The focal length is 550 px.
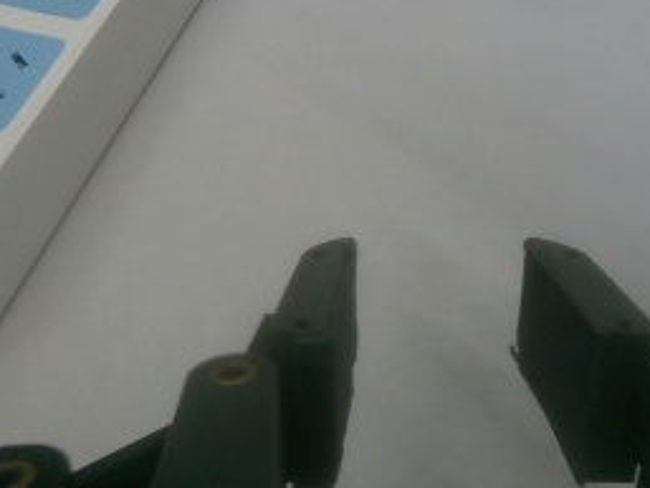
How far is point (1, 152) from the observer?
152 millimetres

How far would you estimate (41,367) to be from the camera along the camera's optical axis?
15.6cm

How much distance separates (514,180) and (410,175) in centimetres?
3.0

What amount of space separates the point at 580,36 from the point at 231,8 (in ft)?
0.401

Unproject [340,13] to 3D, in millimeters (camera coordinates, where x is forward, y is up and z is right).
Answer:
(193, 81, 6)

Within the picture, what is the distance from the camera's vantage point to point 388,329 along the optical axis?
0.143 m

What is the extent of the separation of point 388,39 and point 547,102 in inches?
2.27

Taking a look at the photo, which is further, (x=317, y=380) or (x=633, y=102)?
(x=633, y=102)

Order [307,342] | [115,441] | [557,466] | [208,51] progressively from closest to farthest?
[307,342]
[557,466]
[115,441]
[208,51]

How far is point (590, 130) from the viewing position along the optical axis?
158 mm

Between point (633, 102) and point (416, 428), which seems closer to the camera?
point (416, 428)

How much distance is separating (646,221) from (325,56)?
11.4 cm

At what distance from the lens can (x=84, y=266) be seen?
167mm

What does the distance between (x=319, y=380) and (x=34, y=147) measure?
12.3cm

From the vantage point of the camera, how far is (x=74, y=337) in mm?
158

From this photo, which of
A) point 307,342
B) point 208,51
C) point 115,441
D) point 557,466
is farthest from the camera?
point 208,51

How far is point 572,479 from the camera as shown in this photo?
0.395 ft

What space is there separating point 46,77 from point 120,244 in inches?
1.95

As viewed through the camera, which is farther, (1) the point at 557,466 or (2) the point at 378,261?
(2) the point at 378,261

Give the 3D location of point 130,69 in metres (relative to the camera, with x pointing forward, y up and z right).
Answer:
(0.182, 0.055, -0.061)

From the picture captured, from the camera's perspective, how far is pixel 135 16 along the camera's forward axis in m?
0.178

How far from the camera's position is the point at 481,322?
0.139m

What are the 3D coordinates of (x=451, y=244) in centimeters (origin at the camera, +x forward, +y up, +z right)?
(15.0, 0.0, 3.5)
